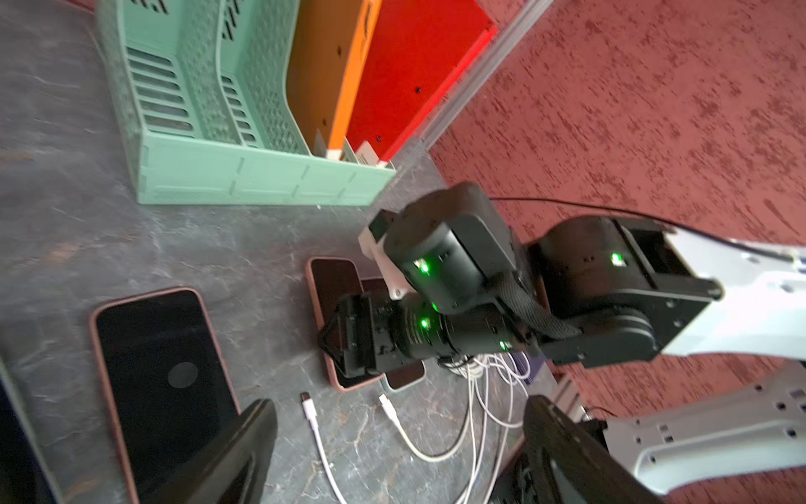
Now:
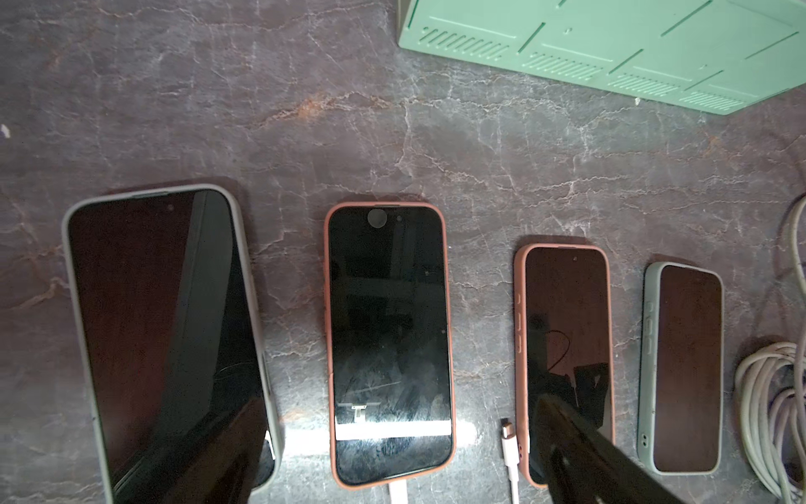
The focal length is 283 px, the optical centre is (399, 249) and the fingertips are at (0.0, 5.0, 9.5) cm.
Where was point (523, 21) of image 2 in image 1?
[221, 181]
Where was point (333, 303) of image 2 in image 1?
[112, 381]
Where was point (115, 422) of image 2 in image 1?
out of view
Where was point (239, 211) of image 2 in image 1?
out of view
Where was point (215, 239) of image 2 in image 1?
out of view
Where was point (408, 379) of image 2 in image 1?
[195, 407]
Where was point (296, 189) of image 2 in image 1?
[55, 309]
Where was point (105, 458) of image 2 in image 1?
out of view
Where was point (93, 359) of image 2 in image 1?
out of view
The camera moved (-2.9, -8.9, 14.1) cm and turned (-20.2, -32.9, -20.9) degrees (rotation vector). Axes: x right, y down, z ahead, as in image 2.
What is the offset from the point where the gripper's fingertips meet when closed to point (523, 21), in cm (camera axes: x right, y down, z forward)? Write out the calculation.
Match in image 1: (221, 181)
Lens distortion: small
Corrected for the turn = (221, 181) rotated by (20.2, 32.9, 20.9) degrees = (442, 46)
Parallax in x = 442 - 523 = -81 px
Pixels from centre = 442 - 399 = 43 px
Depth = (focal length · move right - pixels from centre · move ahead) / parallax = (283 · (-2.9) - 43 · 14.1) / (-81) = (-820.7 - 606.3) / (-81) = -1427 / (-81) = 17.6 cm
Right of the camera ≈ 7.8 cm
Down from the camera ≈ -13.3 cm
Offset = (right, down, depth) - fingertips = (7.8, -13.3, 17.6) - (0.0, 5.0, 9.5) = (7.8, -18.3, 8.1) cm
Between the fingers? no
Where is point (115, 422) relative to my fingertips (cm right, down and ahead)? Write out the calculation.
Match in image 1: out of view, so can't triangulate
Depth by eye ≈ 13.0 cm
Right of the camera ≈ -13.1 cm
Down from the camera ≈ 7.5 cm
Offset = (right, down, depth) - fingertips = (-13.1, 7.5, 13.0) - (0.0, 5.0, 9.5) = (-13.1, 2.5, 3.5) cm
Between the fingers? no
